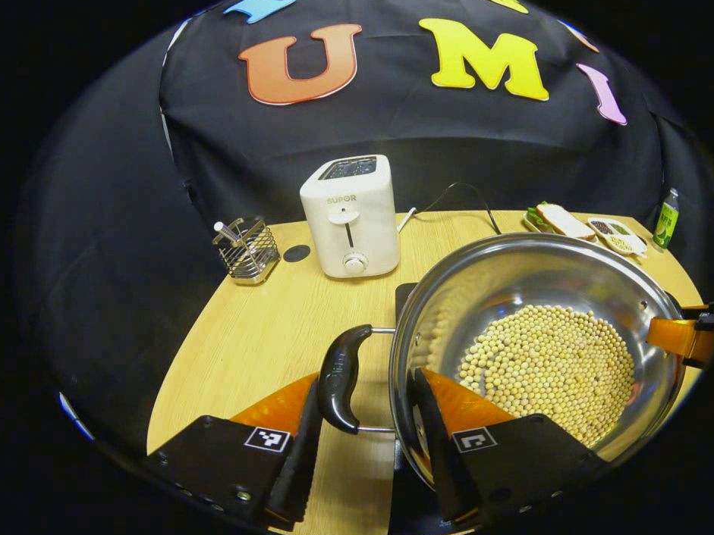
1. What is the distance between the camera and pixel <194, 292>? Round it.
Roughly 58cm from the viewpoint.
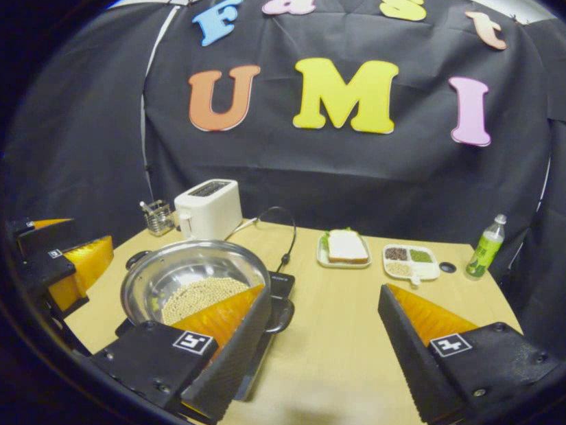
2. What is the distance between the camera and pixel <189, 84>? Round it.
Roughly 66cm from the viewpoint.
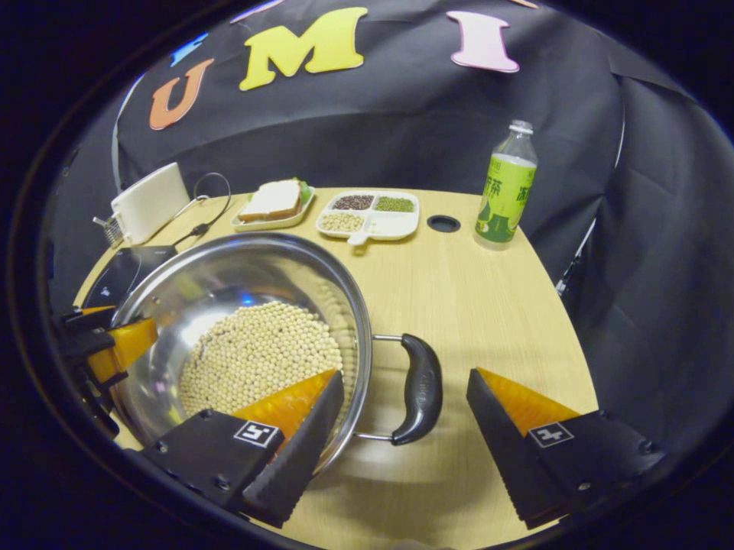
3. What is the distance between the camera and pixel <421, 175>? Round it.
Roughly 60cm from the viewpoint.
